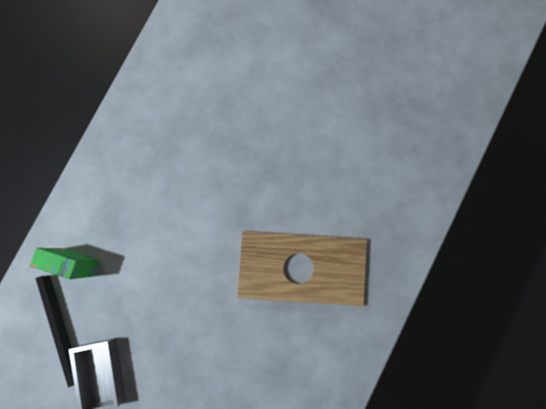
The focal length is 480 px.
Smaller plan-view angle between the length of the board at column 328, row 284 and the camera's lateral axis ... 4°
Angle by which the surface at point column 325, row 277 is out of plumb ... 90°
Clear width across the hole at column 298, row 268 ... 4.0 cm
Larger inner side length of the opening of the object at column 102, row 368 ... 7.1 cm
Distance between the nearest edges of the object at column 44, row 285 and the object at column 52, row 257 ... 1.6 cm
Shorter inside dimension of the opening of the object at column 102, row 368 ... 3.9 cm
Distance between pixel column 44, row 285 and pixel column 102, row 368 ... 13.0 cm
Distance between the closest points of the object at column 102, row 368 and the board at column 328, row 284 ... 16.6 cm
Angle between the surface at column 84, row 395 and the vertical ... 1°
